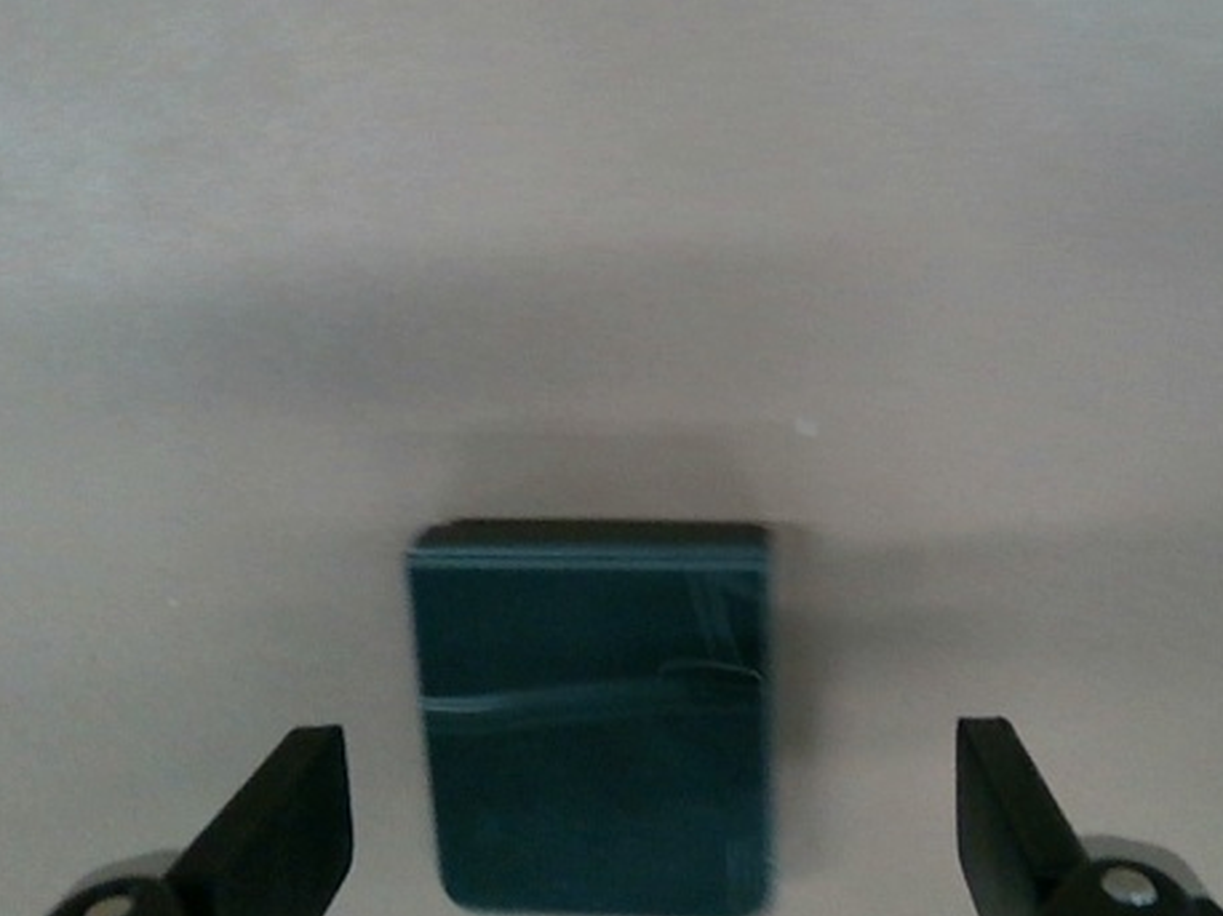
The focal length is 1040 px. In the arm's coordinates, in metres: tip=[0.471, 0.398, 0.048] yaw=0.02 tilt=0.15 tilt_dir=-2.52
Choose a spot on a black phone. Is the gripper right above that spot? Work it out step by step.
Black phone: at (596, 722)
Going straight down, the gripper lands at: (684, 644)
Gap right in the image: about -0.017 m
Gap up in the image: about -0.018 m
Image right, in the arm's axes = (cos(yaw), sin(yaw)) = (cos(0.02), sin(0.02)) = (1.000, 0.020)
Image up, in the arm's axes = (-sin(yaw), cos(yaw)) = (-0.020, 1.000)
Move = gap right * image right + gap up * image up = -0.017 * (1.000, 0.020) + (-0.018) * (-0.020, 1.000) = (-0.017, -0.018) m
Goal = tip + move = (0.471, 0.398) + (-0.017, -0.018) = (0.454, 0.380) m
Length of the move = sqrt((-0.017)^2 + (-0.018)^2) = 0.025 m
Lined up (within 0.02 m)? 0.025 >= 0.02, so no
